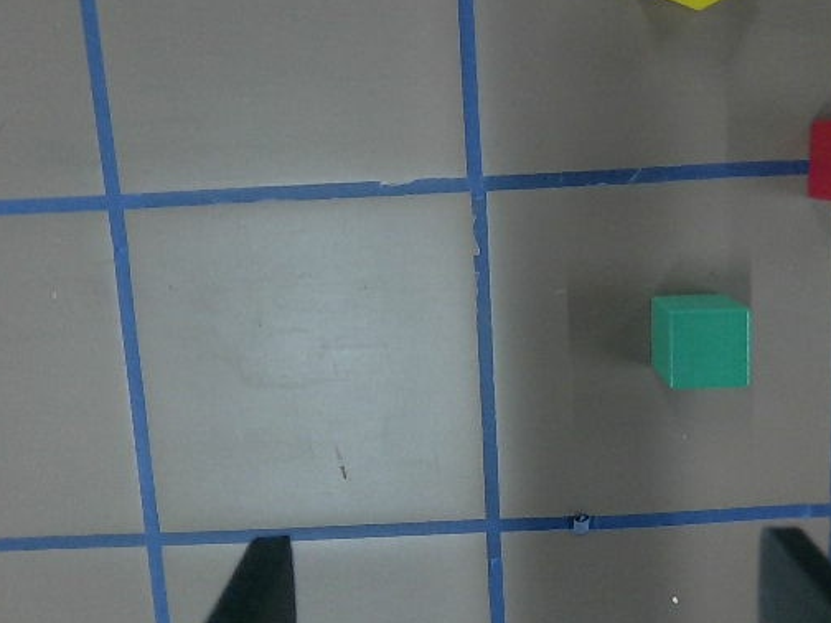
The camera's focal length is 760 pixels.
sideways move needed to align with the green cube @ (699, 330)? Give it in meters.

Right by 0.130 m

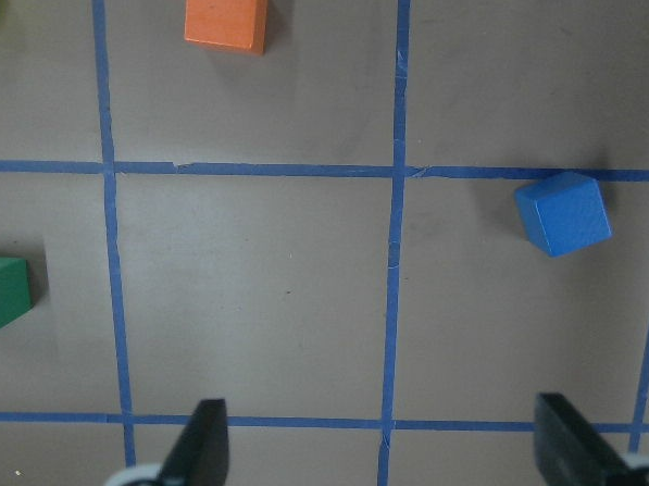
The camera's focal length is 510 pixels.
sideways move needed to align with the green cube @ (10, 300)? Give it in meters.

Left by 0.290 m

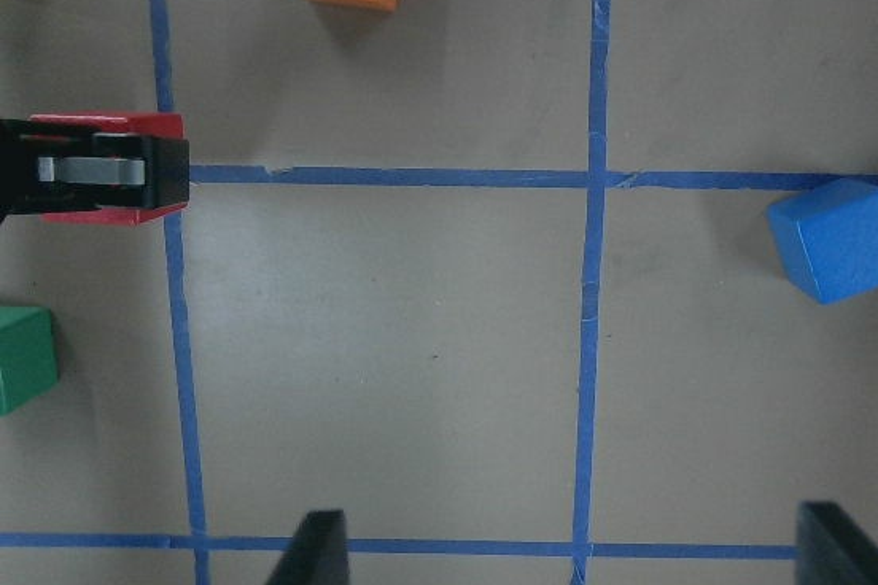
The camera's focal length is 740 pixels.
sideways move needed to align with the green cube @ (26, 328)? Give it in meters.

Left by 0.291 m

